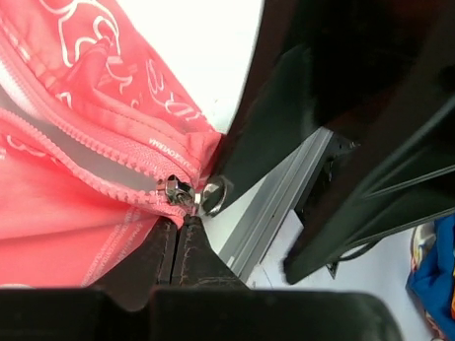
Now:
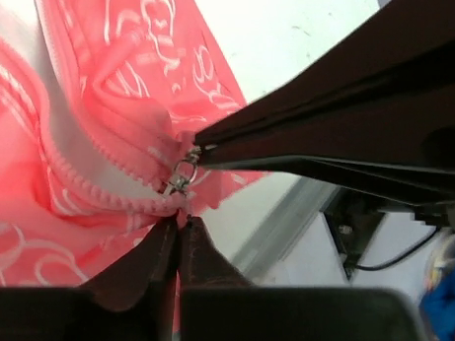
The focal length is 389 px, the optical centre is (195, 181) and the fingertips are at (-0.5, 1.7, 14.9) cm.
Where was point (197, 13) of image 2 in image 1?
[135, 30]
